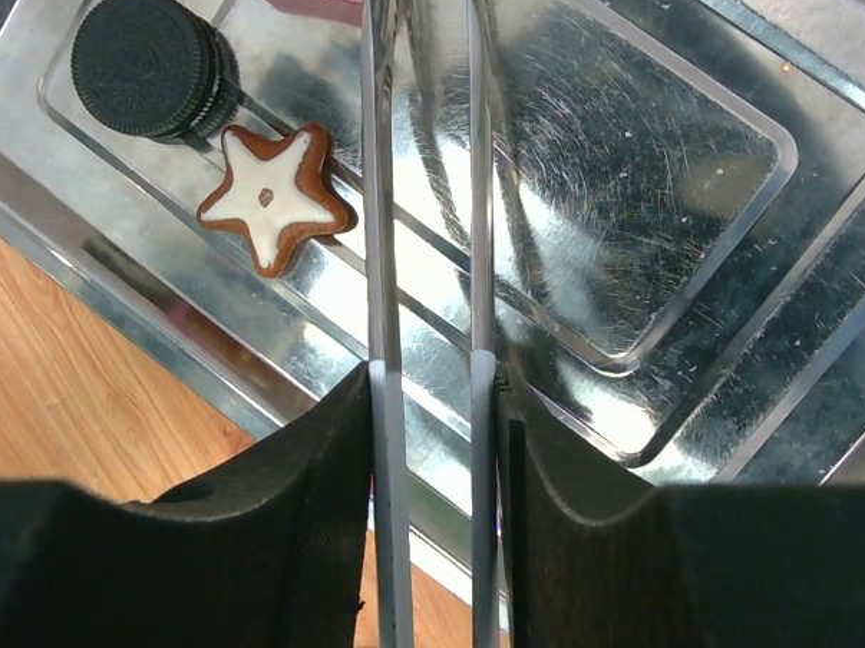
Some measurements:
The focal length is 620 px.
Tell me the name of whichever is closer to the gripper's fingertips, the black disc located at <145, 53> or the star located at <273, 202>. The star.
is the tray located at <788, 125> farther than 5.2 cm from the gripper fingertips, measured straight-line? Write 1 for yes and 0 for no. 1
